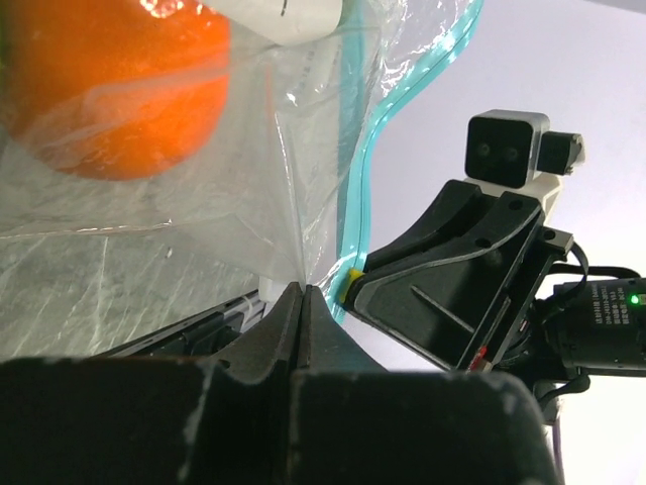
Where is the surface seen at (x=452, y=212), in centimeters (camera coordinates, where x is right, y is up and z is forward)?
(7.2, 1.8, 21.7)

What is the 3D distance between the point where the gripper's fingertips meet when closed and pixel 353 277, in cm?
2.5

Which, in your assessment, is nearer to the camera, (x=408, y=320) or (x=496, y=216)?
(x=408, y=320)

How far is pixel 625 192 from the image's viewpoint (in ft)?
2.416

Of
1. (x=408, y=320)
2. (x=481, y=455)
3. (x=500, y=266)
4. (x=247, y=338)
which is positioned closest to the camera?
(x=481, y=455)

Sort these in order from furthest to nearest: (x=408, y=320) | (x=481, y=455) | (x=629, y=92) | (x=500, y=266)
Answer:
(x=629, y=92) > (x=500, y=266) > (x=408, y=320) > (x=481, y=455)

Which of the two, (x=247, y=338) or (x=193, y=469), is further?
(x=247, y=338)

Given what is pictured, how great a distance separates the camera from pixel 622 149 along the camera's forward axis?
28.98 inches

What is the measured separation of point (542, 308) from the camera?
25.7cm

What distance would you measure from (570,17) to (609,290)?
2.432 feet

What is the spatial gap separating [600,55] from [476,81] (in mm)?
229

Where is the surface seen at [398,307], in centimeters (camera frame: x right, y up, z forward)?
(3.3, -2.7, 17.1)

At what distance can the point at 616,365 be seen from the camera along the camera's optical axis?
242 mm

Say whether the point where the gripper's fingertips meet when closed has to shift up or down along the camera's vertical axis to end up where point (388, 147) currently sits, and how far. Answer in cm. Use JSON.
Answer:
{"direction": "up", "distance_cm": 21.2}

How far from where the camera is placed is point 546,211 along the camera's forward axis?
231 millimetres

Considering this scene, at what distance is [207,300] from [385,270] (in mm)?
345

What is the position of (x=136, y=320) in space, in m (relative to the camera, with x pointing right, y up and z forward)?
(-0.147, -0.060, 0.313)

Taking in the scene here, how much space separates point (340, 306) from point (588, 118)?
808 millimetres

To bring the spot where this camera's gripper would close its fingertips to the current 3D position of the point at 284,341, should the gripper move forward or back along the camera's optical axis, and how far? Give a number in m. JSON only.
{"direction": "back", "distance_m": 0.059}

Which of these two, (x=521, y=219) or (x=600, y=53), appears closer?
(x=521, y=219)

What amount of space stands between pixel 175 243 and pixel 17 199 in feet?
0.546

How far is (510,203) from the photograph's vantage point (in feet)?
0.681

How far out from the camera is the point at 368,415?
1.21 inches

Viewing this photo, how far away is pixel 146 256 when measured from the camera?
0.987 ft

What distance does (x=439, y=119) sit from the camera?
773 millimetres

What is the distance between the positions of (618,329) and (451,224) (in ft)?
0.412

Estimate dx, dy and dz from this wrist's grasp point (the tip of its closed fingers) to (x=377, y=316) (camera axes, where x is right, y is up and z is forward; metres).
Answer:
(0.029, -0.012, 0.016)
